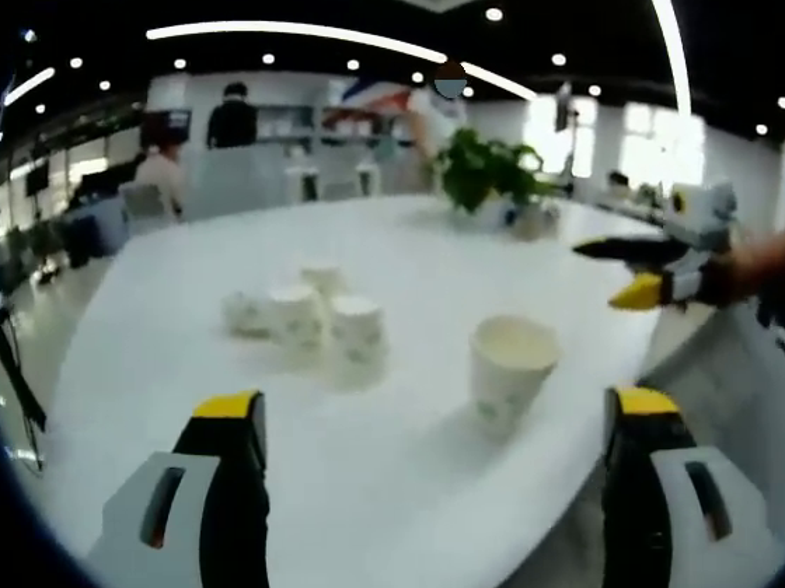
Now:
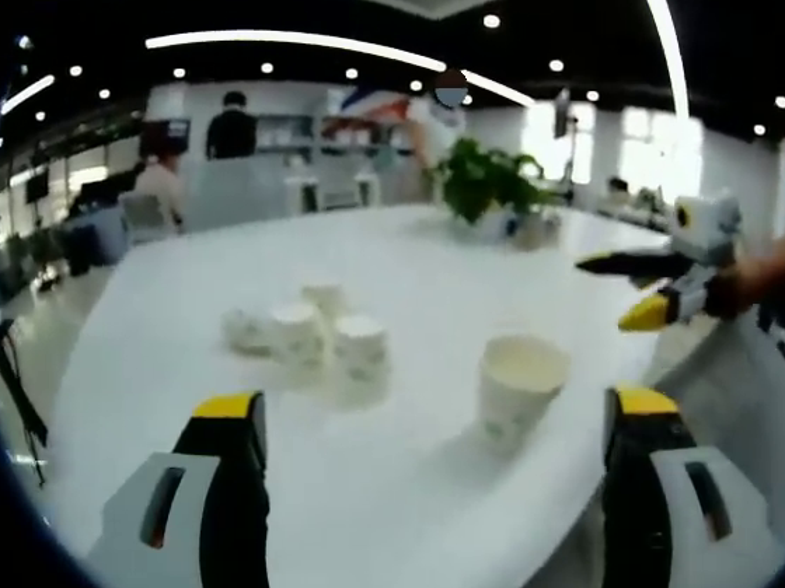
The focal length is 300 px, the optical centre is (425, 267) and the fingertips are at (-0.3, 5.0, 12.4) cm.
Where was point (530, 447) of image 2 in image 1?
[524, 432]
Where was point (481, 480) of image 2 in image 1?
[474, 464]
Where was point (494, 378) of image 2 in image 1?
[487, 358]
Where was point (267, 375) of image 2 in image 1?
[265, 357]
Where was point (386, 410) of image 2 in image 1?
[382, 392]
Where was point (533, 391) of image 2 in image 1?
[525, 369]
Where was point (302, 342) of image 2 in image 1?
[300, 322]
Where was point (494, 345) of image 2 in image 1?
[486, 324]
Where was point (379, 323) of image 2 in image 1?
[375, 302]
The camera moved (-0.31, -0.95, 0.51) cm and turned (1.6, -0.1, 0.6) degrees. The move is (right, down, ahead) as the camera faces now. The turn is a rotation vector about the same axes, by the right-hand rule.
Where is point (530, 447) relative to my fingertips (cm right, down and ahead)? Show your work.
Match in image 1: (524, 432)
Lens distortion: too large to triangulate
Depth: about 23.0 cm
Right of the camera: about 9.8 cm
Down from the camera: about 16.8 cm
From the fingertips = (right, down, depth) - fingertips = (9.8, 16.8, 23.0) - (-0.3, 5.0, 12.4) = (10.1, 11.8, 10.6) cm
Would the fingertips close on that exact spot? no
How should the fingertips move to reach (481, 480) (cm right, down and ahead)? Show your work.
Match in image 1: (474, 464)
Lens distortion: too large to triangulate
Depth: about 19.8 cm
Right of the camera: about 4.6 cm
Down from the camera: about 17.6 cm
From the fingertips = (right, down, depth) - fingertips = (4.6, 17.6, 19.8) - (-0.3, 5.0, 12.4) = (4.9, 12.6, 7.4) cm
Would the fingertips close on that exact spot? no
